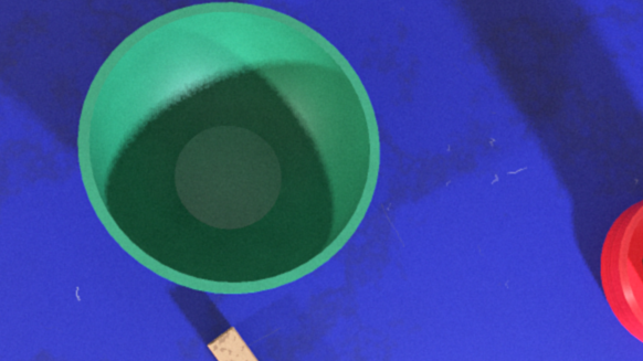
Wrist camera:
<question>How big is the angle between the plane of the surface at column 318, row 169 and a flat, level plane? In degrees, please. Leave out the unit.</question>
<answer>51</answer>
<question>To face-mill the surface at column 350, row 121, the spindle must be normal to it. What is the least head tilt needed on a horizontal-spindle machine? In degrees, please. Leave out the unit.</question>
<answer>11</answer>
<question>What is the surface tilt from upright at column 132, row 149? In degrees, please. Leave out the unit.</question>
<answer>34</answer>
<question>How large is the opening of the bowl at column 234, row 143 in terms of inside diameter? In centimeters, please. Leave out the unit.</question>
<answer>12.0</answer>
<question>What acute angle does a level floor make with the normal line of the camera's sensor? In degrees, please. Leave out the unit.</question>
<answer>74</answer>
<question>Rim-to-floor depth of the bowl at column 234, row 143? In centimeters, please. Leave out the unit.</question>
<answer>6.4</answer>
